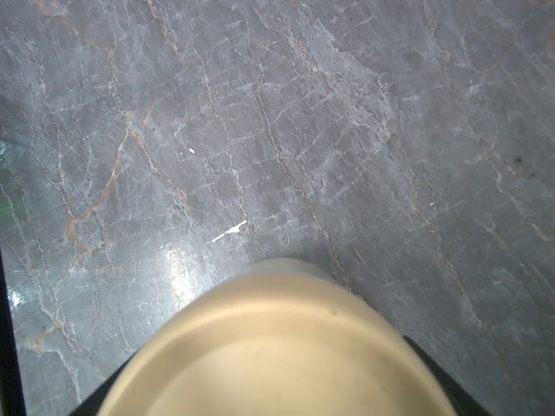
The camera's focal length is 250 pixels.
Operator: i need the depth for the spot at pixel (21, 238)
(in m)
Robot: 0.177
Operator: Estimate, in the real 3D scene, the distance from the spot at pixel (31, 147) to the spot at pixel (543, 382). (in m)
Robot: 0.364
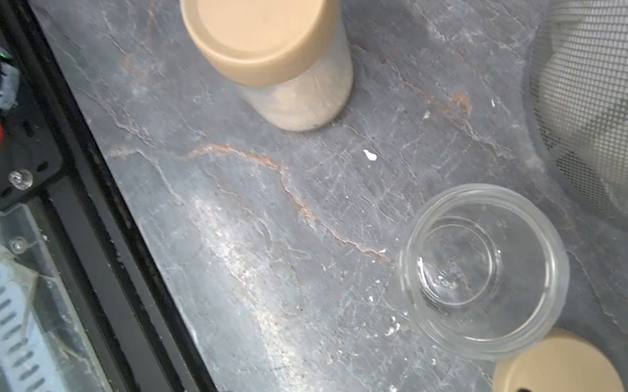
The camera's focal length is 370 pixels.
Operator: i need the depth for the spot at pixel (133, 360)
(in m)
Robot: 0.311
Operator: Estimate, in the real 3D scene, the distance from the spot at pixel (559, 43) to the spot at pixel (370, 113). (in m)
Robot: 0.141
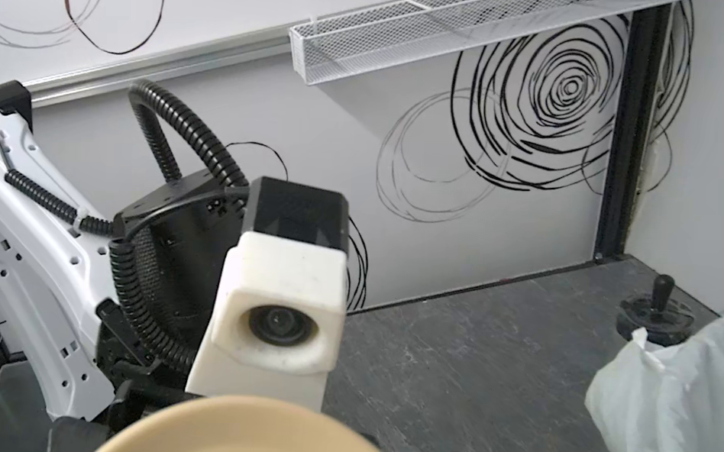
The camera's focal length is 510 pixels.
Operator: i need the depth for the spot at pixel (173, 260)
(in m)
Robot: 0.220
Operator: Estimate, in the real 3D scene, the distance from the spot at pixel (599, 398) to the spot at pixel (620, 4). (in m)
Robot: 0.537
